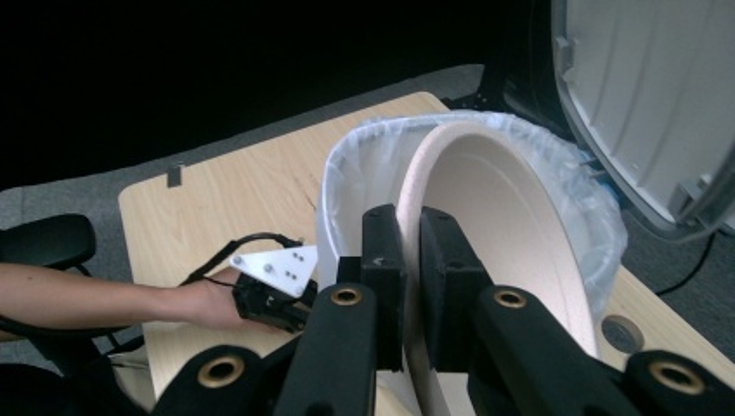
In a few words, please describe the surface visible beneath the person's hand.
A light wood-coloured tabletop.
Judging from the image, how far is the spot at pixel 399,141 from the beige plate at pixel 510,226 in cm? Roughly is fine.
16
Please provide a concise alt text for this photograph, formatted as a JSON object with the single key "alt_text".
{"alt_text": "A black gripper holds a pale bowl over a container lined with a translucent bag, while a person's arm is visible at the left."}
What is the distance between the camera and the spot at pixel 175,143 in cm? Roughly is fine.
135
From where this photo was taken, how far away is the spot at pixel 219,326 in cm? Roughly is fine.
40
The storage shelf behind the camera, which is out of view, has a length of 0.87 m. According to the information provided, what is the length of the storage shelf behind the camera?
The storage shelf behind the camera is stated to be 0.87 m long.
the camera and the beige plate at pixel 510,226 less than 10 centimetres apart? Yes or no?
no
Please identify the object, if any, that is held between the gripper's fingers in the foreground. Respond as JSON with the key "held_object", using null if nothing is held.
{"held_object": "pale beige bowl"}
